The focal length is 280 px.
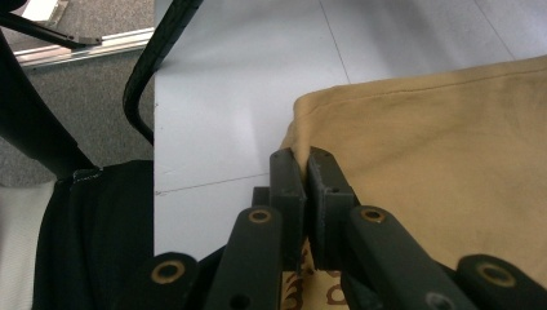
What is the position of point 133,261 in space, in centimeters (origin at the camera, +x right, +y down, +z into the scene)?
(-10.6, 8.1, 21.1)

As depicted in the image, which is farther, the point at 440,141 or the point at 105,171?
the point at 105,171

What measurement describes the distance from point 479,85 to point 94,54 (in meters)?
1.159

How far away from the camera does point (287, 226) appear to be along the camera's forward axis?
7.8 cm

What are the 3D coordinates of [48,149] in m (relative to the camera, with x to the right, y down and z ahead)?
(-0.262, -0.006, 0.325)

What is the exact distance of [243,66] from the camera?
0.159m

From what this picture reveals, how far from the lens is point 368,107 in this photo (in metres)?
0.134

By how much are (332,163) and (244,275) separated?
0.052m

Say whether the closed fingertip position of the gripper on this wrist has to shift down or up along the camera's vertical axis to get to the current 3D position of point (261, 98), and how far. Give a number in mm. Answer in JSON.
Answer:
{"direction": "up", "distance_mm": 36}

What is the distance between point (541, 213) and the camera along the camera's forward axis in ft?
0.323

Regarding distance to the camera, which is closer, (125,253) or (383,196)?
(383,196)

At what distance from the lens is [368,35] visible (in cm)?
16.5

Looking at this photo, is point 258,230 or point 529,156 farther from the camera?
point 529,156

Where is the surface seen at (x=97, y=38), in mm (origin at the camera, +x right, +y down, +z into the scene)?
(-631, -418, 999)

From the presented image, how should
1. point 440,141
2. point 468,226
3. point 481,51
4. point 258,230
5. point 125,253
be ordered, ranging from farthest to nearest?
point 125,253
point 481,51
point 440,141
point 468,226
point 258,230

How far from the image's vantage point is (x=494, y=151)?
0.117 m

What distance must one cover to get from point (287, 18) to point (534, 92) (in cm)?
13.4

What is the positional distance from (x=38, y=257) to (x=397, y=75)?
27.0 cm

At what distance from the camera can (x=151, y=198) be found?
245mm

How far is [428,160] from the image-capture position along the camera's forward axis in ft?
0.381

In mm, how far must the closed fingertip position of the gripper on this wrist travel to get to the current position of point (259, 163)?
28

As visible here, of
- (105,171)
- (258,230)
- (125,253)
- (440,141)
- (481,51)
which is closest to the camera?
(258,230)

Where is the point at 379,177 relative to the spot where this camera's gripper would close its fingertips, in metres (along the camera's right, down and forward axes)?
(0.034, 0.003, 0.000)

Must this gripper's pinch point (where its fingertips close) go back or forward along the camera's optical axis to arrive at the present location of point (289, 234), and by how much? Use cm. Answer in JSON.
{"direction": "back", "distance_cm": 3.4}

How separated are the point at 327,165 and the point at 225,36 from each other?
11.7 cm

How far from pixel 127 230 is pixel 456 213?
22.2 centimetres

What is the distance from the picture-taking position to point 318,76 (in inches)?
6.09
